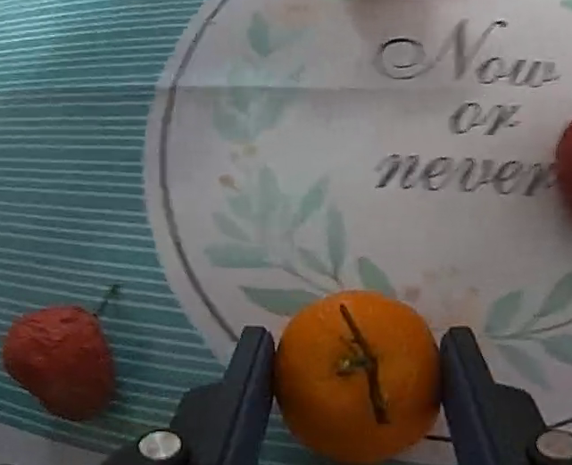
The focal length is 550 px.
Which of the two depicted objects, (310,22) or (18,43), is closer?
(310,22)

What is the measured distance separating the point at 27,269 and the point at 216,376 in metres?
0.08

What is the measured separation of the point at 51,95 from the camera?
0.19 meters

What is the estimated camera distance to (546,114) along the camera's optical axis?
15.1 centimetres

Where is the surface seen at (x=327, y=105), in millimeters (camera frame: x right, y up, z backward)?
(12, 39, -166)

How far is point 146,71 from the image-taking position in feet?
0.60

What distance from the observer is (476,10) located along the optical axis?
167mm

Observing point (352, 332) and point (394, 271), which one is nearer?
point (352, 332)

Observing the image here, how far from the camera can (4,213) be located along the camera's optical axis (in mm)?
178

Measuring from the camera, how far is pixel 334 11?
0.581ft

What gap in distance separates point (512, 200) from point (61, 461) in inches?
6.17

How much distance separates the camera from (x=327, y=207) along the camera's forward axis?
6.14 inches

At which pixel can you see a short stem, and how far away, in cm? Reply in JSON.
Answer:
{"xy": [359, 374], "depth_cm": 10.8}

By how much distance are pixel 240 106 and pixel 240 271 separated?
54mm

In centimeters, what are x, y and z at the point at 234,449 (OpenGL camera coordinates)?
(-0.9, -3.6, -8.6)

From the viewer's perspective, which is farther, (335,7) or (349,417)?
(335,7)

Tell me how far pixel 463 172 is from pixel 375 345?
0.219ft

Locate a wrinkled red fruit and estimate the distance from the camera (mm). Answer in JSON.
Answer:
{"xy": [59, 361], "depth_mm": 129}

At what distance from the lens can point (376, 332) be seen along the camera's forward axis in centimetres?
11.1
